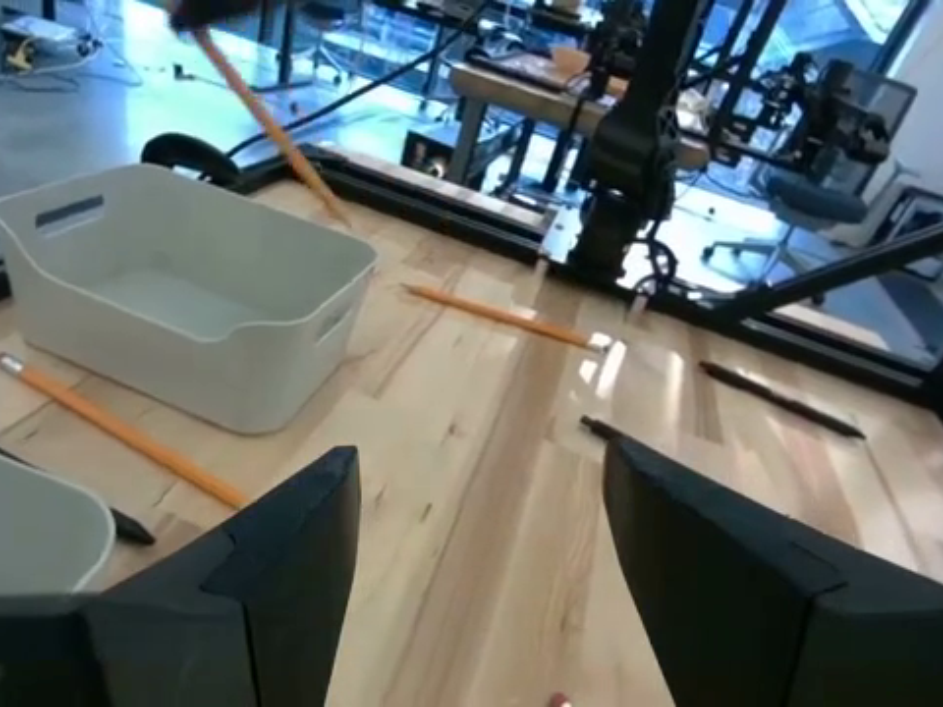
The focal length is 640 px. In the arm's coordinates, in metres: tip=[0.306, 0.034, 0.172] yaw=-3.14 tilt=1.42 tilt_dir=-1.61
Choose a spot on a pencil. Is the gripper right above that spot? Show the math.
Pencil: pixel (32, 376)
Going straight down, the gripper lands: below the picture
Error right in the picture: about -0.193 m
Error up in the picture: about 0.217 m
Picture right, in the arm's axes = (cos(yaw), sin(yaw)) = (cos(-3.14), sin(-3.14)) = (-1.000, -0.002)
Picture up, in the arm's axes = (-sin(yaw), cos(yaw)) = (0.002, -1.000)
Move = error right * picture right + error up * picture up = -0.193 * (-1.000, -0.002) + 0.217 * (0.002, -1.000) = (0.193, -0.217) m
New position = tip + move = (0.306, 0.034) + (0.193, -0.217) = (0.499, -0.183) m
Length of the move = sqrt(0.193^2 + (-0.217)^2) = 0.290 m
Lined up (within 0.02 m)? 0.290 >= 0.02, so no
